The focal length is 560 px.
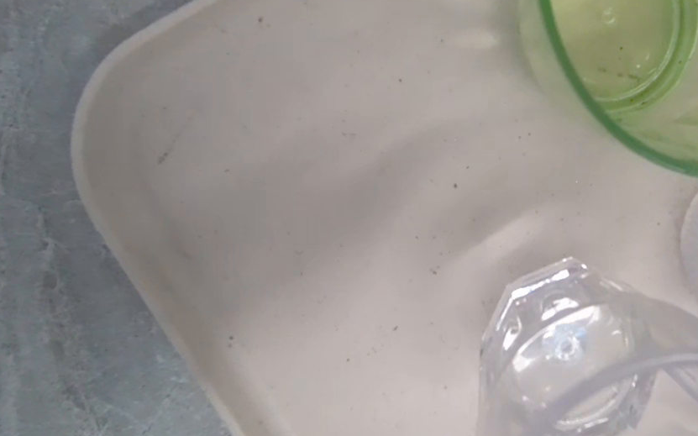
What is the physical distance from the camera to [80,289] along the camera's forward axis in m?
0.196

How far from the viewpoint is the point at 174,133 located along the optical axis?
18.1 centimetres

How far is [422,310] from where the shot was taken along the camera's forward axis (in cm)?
18.0

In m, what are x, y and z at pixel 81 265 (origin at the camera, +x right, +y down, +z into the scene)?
(-0.074, 0.012, 0.195)

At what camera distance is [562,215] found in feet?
0.554

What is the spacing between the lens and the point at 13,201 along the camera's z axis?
0.194 meters

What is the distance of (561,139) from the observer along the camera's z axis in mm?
165

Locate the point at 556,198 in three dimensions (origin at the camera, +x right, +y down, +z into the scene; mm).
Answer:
(65, -5, 168)

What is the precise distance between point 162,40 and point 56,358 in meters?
0.095

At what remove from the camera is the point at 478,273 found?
175 millimetres

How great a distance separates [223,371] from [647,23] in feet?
0.526

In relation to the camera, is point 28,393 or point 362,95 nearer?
point 362,95

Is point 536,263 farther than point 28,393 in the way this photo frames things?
No

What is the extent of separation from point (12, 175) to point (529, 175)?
151 millimetres

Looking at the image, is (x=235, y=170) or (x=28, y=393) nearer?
(x=235, y=170)

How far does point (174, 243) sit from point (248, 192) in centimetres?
2.5

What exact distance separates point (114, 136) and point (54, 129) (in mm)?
21

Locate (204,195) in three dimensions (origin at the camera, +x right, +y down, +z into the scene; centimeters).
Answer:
(-3.9, -0.7, 18.3)

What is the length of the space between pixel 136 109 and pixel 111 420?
9.0 cm

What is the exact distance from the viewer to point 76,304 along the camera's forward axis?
19.7 centimetres

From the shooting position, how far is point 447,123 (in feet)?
0.555
